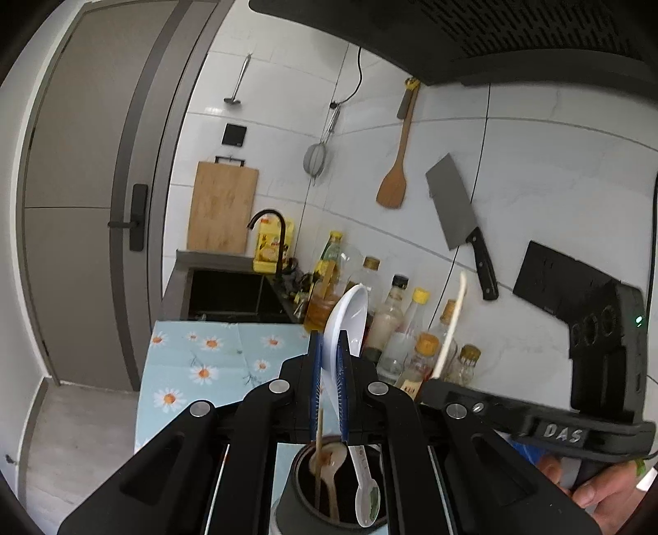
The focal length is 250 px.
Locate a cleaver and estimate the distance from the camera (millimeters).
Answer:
(457, 214), 419 millimeters

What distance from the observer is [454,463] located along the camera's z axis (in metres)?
0.05

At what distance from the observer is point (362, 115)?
729mm

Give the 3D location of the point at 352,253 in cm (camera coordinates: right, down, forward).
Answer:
(6.3, -6.4, 74.3)

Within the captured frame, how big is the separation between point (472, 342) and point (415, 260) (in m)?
0.22

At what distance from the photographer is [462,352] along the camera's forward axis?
0.35 m

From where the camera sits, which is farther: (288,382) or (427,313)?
(427,313)

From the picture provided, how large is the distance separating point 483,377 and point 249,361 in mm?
464

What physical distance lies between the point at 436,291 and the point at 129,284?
117.9cm

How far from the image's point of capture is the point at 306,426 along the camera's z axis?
0.220 ft

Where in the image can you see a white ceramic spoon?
[348,317]

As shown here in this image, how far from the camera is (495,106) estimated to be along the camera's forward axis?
32.7 centimetres

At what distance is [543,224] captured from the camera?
280 millimetres

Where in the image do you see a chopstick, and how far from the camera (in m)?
(319, 457), 0.190 m

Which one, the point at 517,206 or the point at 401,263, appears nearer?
the point at 517,206

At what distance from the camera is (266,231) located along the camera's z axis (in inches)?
39.80

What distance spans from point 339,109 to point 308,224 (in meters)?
0.51

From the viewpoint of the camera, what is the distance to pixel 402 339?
468 millimetres

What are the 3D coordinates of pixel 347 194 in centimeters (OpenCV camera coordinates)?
(5.3, -25.9, 78.9)

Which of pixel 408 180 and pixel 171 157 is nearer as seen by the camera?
pixel 408 180

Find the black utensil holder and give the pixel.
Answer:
[304, 506]
